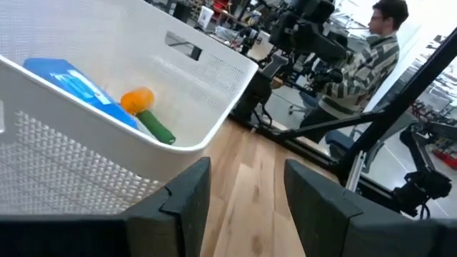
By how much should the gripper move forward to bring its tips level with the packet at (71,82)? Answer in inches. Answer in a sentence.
To be level with the packet at (71,82), the gripper must still advance 6.4 inches.
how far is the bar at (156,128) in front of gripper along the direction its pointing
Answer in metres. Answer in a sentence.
Along the gripper's pointing direction, the bar at (156,128) lies ahead of the fingertips by 0.331 metres.
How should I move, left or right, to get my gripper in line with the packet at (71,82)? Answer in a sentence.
Relative to the gripper, the packet at (71,82) is on the left.
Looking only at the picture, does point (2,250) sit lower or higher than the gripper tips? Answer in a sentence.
In the picture, point (2,250) appears lower than the gripper tips.
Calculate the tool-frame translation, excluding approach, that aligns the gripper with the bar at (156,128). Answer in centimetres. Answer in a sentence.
The sideways and vertical offset from the gripper's axis to the bar at (156,128) is 15.7 centimetres left and 9.7 centimetres down.
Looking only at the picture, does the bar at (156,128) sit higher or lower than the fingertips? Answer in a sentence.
In the picture, the bar at (156,128) appears higher than the fingertips.
